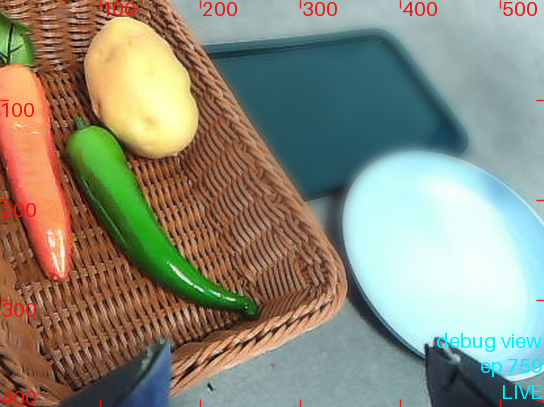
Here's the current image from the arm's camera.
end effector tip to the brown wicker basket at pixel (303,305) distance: 21.0 centimetres
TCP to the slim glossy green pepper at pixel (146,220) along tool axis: 22.0 centimetres
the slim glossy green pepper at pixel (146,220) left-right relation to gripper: left
